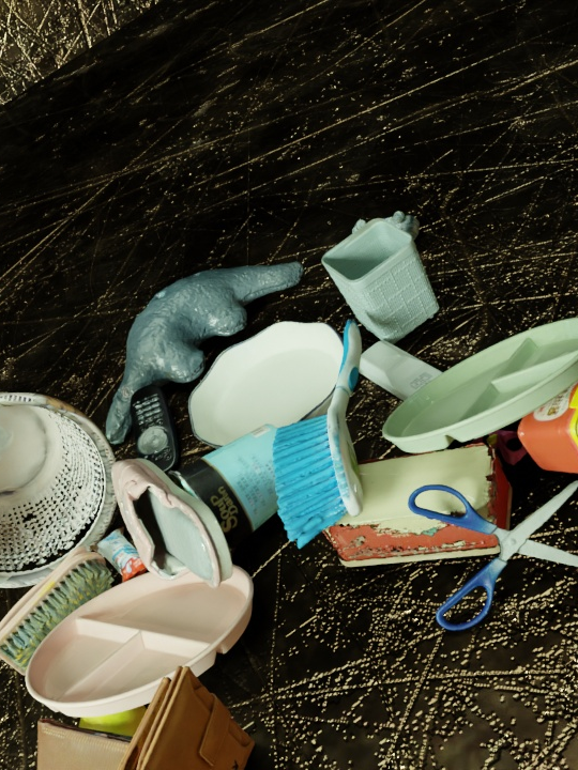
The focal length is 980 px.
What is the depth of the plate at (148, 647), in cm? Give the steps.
Edge pixels: (31, 696), (250, 577)
Real size across the view ≈ 23.7 cm
Size in pixels = √((250 - 31)² + (696 - 577)²) = 249 px
Distance from the camera = focal length · real size / size in pixels = 980 · 23.7 / 249 = 93.3 cm
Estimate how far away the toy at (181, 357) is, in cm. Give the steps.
Edge pixels: (108, 441), (297, 262)
Real size across the view ≈ 35.0 cm
Size in pixels = √((297 - 108)² + (441 - 262)²) = 260 px
Distance from the camera = focal length · real size / size in pixels = 980 · 35.0 / 260 = 131.9 cm
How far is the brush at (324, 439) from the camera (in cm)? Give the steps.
Edge pixels: (354, 320), (301, 547)
Real size across the view ≈ 23.5 cm
Size in pixels = √((354 - 301)² + (547 - 320)²) = 233 px
Distance from the camera = focal length · real size / size in pixels = 980 · 23.5 / 233 = 98.8 cm
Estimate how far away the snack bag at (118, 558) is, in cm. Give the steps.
Edge pixels: (106, 535), (138, 575)
Real size across the view ≈ 5.7 cm
Size in pixels = √((138 - 106)² + (575 - 535)²) = 51 px
Distance from the camera = focal length · real size / size in pixels = 980 · 5.7 / 51 = 109.5 cm
